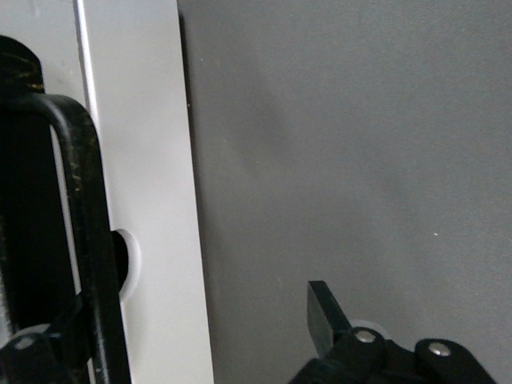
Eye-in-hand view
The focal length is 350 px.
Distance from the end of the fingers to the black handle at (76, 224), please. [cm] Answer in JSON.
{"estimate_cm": 7.5}

